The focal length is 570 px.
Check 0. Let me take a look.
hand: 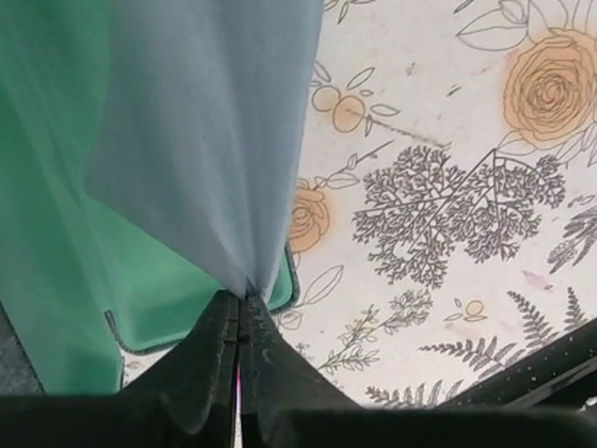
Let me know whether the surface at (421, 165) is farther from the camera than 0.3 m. No.
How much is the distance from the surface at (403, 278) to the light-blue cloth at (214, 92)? 0.129 m.
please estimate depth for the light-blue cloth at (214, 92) 0.129 m.
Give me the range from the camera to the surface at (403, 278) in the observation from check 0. 0.231 m.
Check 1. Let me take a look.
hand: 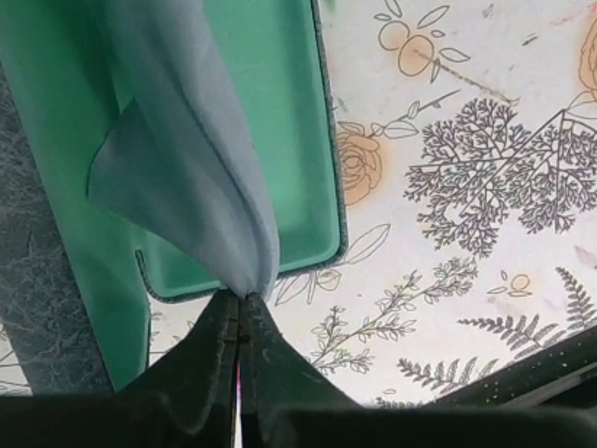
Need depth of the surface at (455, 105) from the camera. 0.195 m.
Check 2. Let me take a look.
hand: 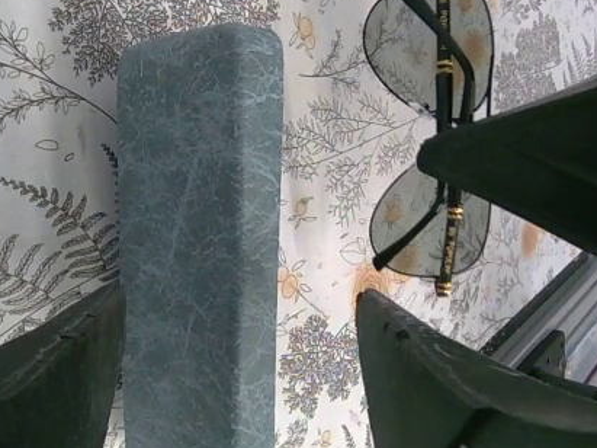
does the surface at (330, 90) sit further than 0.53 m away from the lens No.
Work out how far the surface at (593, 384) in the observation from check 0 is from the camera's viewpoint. 0.279 m.
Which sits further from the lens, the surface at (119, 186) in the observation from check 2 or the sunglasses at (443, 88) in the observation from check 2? The sunglasses at (443, 88) in the observation from check 2.
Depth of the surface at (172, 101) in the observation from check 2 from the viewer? 0.173 m.
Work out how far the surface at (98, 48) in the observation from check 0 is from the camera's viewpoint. 0.171 m.
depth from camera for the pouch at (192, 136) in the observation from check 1 0.132 m.
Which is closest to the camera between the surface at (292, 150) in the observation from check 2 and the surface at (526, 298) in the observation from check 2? The surface at (292, 150) in the observation from check 2.
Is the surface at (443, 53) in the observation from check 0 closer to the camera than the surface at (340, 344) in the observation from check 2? Yes.
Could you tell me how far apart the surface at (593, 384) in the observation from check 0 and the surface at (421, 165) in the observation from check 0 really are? 0.150 m.
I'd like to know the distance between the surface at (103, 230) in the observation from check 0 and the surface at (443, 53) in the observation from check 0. 0.132 m.
